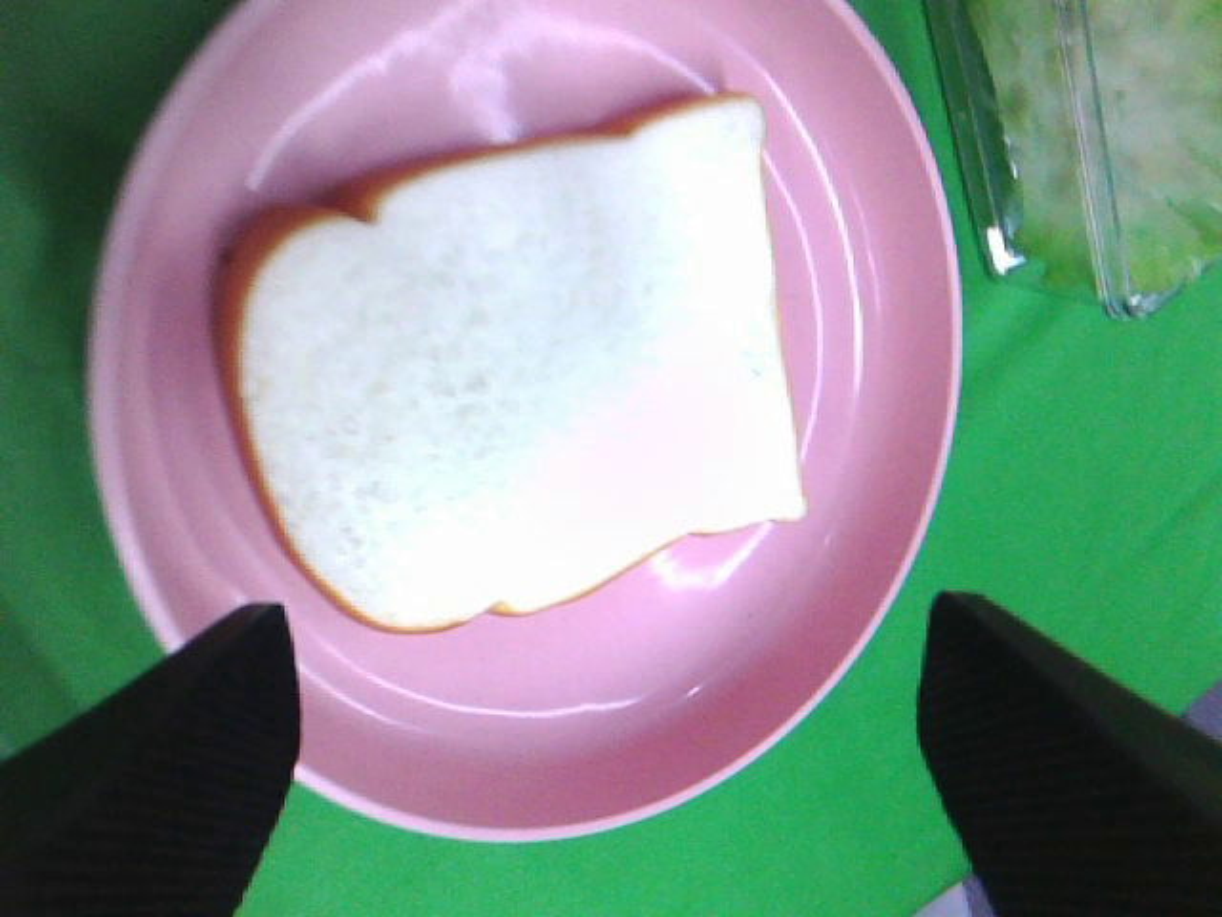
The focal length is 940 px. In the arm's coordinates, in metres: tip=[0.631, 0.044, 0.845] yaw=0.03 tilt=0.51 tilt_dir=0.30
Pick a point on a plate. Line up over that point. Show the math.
Plate: at (579, 717)
Spot straight below the gripper: (400, 482)
Error right in the picture ≈ 0.050 m
Error up in the picture ≈ -0.075 m
Picture right, in the arm's axes = (cos(yaw), sin(yaw)) = (cos(0.03), sin(0.03)) = (1.000, 0.030)
Picture up, in the arm's axes = (-sin(yaw), cos(yaw)) = (-0.030, 1.000)
Move = error right * picture right + error up * picture up = 0.050 * (1.000, 0.030) + (-0.075) * (-0.030, 1.000) = (0.052, -0.073) m
Target = tip + move = (0.631, 0.044) + (0.052, -0.073) = (0.683, -0.029) m
Distance to move = sqrt(0.052^2 + (-0.073)^2) = 0.090 m
Lined up to begin with (within 0.02 m)? 0.090 >= 0.02, so no
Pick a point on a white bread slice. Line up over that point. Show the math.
White bread slice: at (503, 362)
Spot straight below the gripper: (400, 482)
Error right in the picture ≈ 0.023 m
Error up in the picture ≈ 0.024 m
Picture right, in the arm's axes = (cos(yaw), sin(yaw)) = (cos(0.03), sin(0.03)) = (1.000, 0.030)
Picture up, in the arm's axes = (-sin(yaw), cos(yaw)) = (-0.030, 1.000)
Move = error right * picture right + error up * picture up = 0.023 * (1.000, 0.030) + 0.024 * (-0.030, 1.000) = (0.022, 0.025) m
Target = tip + move = (0.631, 0.044) + (0.022, 0.025) = (0.653, 0.069) m
Distance to move = sqrt(0.022^2 + 0.025^2) = 0.033 m
Lined up to begin with (within 0.02 m)? 0.033 >= 0.02, so no
